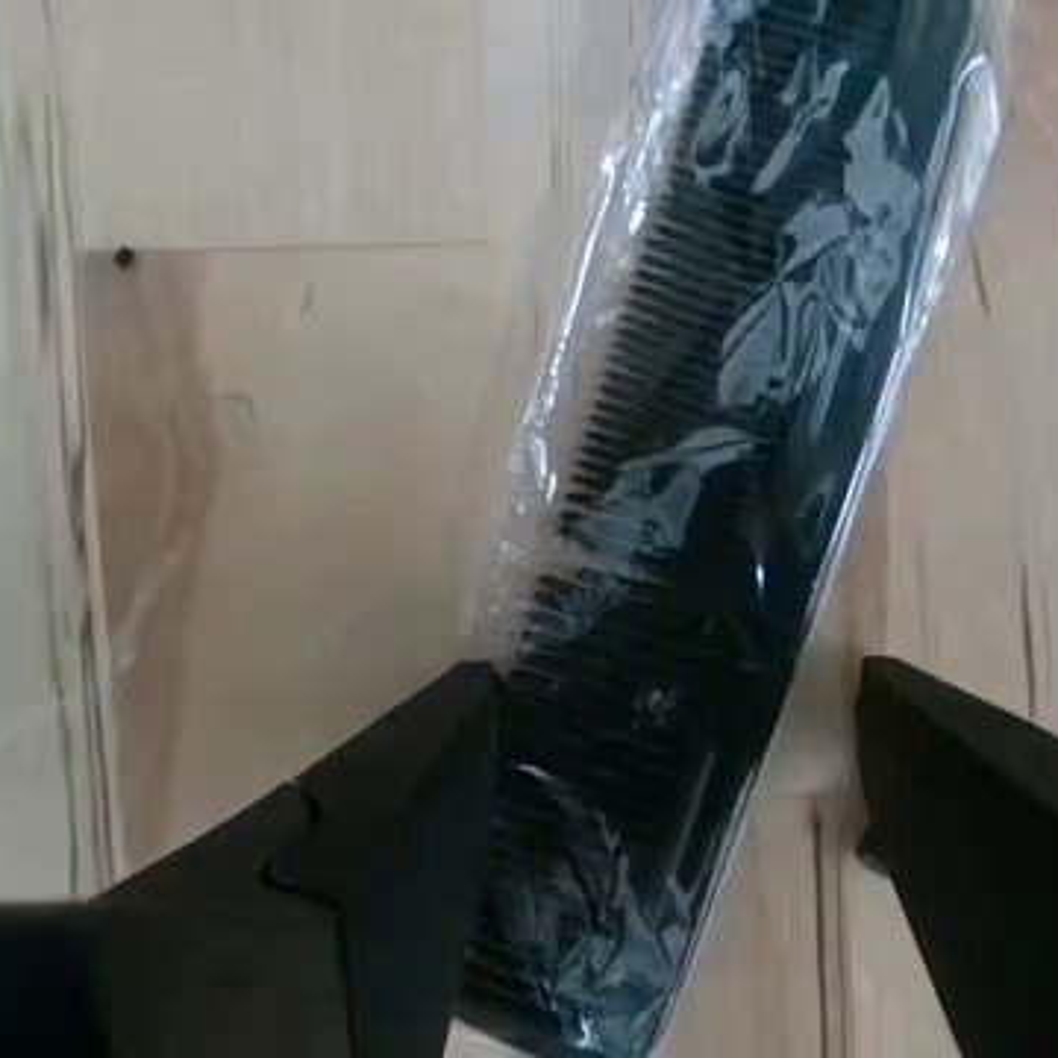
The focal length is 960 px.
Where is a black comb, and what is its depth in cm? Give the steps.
Pixel: (762, 324)
Edge pixels: (570, 462), (831, 552)
Apparent size = √((831 - 570)² + (552 - 462)²) = 276 px
Actual size ≈ 2.8 cm
Distance = focal length · actual size / apparent size = 960 · 2.8 / 276 = 9.7 cm
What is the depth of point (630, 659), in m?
0.10
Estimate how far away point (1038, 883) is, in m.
0.07
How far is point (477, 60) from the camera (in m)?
0.09
